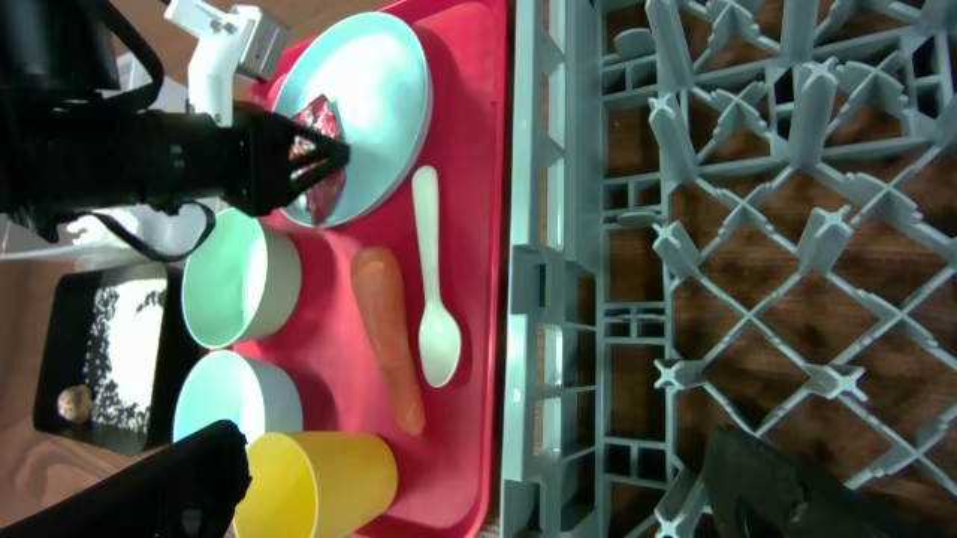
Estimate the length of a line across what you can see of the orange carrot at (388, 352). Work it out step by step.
Real size ~ 12.1 cm
Endpoints: (372, 249), (401, 426)
Size in the image = sqrt((401 - 372)**2 + (426 - 249)**2) = 179 px
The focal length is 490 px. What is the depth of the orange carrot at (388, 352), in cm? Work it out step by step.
Depth = focal length * real size / size in the image = 490 * 12.1 / 179 = 33.1 cm
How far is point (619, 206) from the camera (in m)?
0.279
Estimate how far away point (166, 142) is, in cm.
28.2
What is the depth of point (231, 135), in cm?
30.7
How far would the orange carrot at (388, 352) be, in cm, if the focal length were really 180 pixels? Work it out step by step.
Depth = focal length * real size / size in the image = 180 * 12.1 / 179 = 12.2 cm
